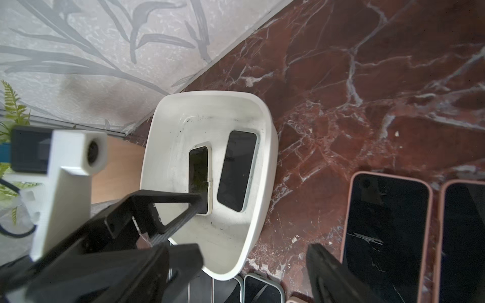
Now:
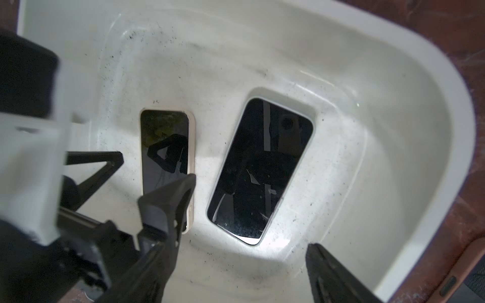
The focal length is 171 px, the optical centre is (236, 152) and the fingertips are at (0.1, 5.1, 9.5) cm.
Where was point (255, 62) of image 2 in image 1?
[233, 117]
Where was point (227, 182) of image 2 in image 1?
[224, 177]
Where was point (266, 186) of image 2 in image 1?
[241, 173]
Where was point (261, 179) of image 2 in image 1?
[239, 170]
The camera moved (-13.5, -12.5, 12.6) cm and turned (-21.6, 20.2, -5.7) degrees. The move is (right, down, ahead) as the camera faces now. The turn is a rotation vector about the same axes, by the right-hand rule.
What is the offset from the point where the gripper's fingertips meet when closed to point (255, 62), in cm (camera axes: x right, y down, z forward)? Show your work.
Same point in image 1: (233, 117)
Lens distortion: small
Without the rotation = (233, 117) rotated by (21.6, -20.2, 5.7) degrees = (171, 30)
Parallax in x = 171 - 255 = -84 px
Pixels from centre = 171 - 236 = -65 px
Depth = (focal length * move right - pixels from centre * move ahead) / parallax = (171 * (-13.5) - (-65) * 12.6) / (-84) = (-2308.5 - (-819)) / (-84) = -1489.5 / (-84) = 17.7 cm
Right of the camera ~ 2.0 cm
Down from the camera ~ -8.7 cm
From the fingertips = (right, down, depth) - fingertips = (2.0, -8.7, 17.7) - (0.1, 5.1, 9.5) = (1.9, -13.8, 8.2) cm
Is that point where the fingertips would close? no
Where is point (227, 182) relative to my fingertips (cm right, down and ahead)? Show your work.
Same point in image 1: (224, 177)
Lens distortion: small
Without the rotation = (224, 177) rotated by (21.6, -20.2, 5.7) degrees = (158, 105)
Parallax in y = 105 - 182 = -77 px
Pixels from centre = 105 - 152 = -47 px
Depth = (focal length * move down - pixels from centre * move ahead) / parallax = (171 * (-12.5) - (-47) * 12.6) / (-77) = (-2137.5 - (-592.2)) / (-77) = -1545.3 / (-77) = 20.1 cm
Right of the camera ~ -1.0 cm
Down from the camera ~ 3.3 cm
From the fingertips = (right, down, depth) - fingertips = (-1.0, 3.3, 20.1) - (0.1, 5.1, 9.5) = (-1.1, -1.8, 10.6) cm
Is that point where the fingertips would close? no
